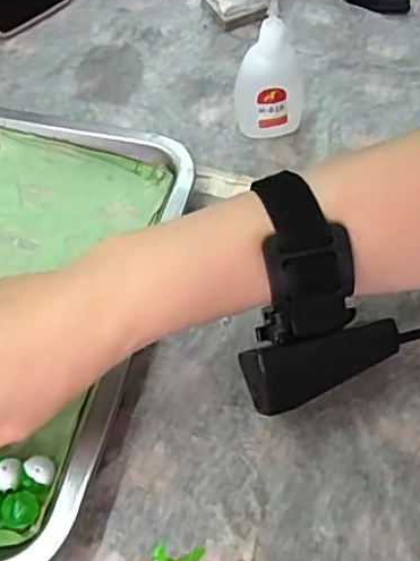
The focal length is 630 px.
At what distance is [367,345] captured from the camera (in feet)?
0.961

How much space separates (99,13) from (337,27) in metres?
0.192

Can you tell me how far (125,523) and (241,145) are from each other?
0.789ft

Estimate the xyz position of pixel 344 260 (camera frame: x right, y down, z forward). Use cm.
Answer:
(5.6, -0.9, 26.2)

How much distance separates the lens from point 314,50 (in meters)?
0.469

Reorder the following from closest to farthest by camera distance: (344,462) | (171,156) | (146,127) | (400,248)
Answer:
1. (400,248)
2. (344,462)
3. (171,156)
4. (146,127)

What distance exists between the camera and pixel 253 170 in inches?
16.03

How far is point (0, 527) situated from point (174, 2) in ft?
1.329

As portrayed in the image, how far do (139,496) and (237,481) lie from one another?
4.5cm

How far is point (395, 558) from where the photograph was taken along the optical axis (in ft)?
0.928

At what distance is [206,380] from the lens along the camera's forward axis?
0.328 meters

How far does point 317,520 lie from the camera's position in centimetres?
29.2

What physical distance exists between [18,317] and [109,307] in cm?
3.5

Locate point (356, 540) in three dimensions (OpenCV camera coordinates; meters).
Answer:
(0.064, 0.113, 0.287)

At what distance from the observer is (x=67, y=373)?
254 mm

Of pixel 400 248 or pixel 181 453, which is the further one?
pixel 181 453

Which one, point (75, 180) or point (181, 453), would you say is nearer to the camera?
point (181, 453)

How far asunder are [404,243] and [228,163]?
0.565 feet

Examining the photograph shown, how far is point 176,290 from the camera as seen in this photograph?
0.836 ft

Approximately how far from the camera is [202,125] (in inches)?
16.84

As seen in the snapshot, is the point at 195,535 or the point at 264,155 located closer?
the point at 195,535

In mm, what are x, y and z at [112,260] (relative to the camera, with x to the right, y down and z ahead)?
(-40, -9, 261)

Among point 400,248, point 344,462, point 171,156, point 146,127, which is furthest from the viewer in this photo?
point 146,127
